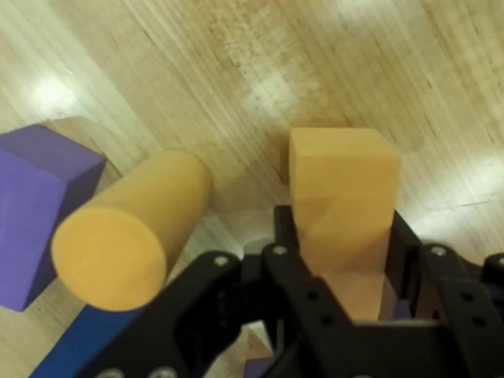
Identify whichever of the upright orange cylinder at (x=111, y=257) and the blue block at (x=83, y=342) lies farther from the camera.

blue block

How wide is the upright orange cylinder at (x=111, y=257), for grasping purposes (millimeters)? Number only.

37

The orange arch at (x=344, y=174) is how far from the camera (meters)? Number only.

0.138

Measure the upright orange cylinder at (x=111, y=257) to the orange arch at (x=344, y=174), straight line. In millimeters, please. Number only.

84

